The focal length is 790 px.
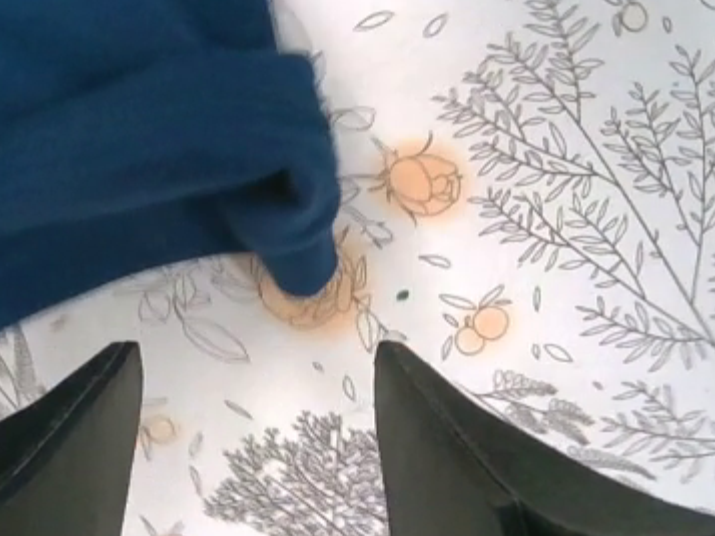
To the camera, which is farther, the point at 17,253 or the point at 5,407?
the point at 5,407

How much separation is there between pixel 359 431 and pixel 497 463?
141 millimetres

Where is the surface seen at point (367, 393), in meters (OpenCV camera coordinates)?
(0.002, 0.035, 0.225)

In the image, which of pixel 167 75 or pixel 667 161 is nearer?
pixel 167 75

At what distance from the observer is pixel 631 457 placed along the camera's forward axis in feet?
0.795

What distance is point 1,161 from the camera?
15.8 cm

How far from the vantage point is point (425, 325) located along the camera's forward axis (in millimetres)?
220

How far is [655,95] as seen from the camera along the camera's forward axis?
20.7 cm

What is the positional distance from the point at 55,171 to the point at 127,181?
0.015 metres

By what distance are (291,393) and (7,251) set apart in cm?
8.6

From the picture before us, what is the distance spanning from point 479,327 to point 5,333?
0.428ft

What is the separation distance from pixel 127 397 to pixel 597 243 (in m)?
0.137

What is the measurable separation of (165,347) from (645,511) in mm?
158

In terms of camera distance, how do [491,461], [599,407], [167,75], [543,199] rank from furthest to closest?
[599,407], [543,199], [167,75], [491,461]

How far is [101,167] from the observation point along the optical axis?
158 millimetres

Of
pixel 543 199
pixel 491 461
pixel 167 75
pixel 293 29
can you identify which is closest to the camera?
pixel 491 461

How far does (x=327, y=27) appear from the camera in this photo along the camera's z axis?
19.1cm

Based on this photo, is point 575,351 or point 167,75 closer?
point 167,75

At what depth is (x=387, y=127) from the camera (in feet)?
0.660

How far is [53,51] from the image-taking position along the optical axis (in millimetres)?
177

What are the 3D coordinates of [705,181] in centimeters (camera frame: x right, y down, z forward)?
(9.0, -2.3, 21.6)

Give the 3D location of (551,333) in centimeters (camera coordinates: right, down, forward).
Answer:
(5.3, 1.8, 22.6)

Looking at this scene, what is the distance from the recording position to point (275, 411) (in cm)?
22.4
